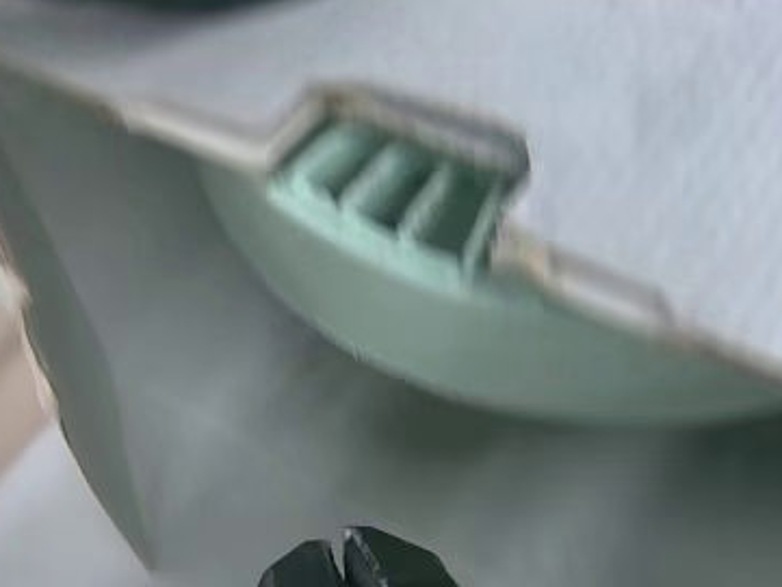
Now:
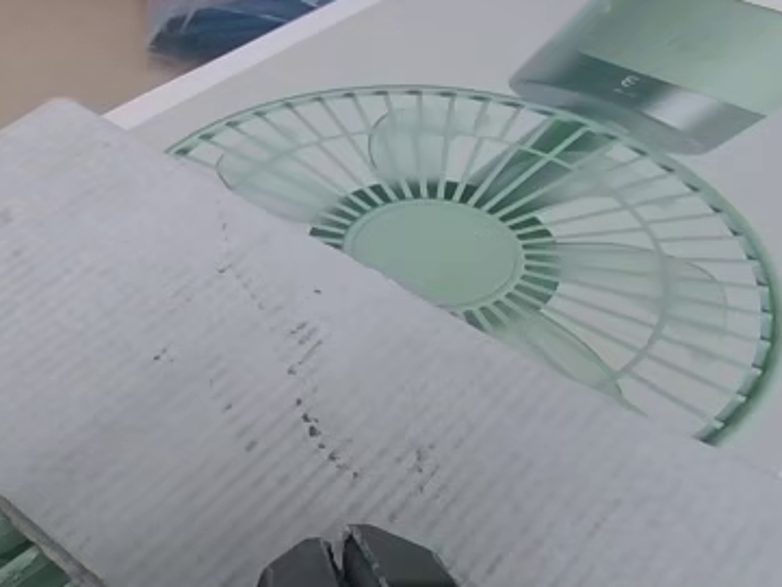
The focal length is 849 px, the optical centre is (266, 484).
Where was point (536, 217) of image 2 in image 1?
out of view
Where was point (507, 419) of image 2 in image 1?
out of view
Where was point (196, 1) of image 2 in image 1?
out of view
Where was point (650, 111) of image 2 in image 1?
out of view
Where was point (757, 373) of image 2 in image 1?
out of view
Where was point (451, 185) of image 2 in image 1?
out of view
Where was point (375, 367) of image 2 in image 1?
out of view
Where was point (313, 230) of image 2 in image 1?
out of view
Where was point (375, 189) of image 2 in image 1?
out of view
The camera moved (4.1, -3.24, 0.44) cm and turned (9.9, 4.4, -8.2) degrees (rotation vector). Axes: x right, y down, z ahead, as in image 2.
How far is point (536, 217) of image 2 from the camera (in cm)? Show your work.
Match in image 1: out of view, so can't triangulate
Estimated depth ~ 15.0 cm
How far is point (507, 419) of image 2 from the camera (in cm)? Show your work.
Match in image 1: out of view, so can't triangulate
Estimated depth ~ 11.9 cm
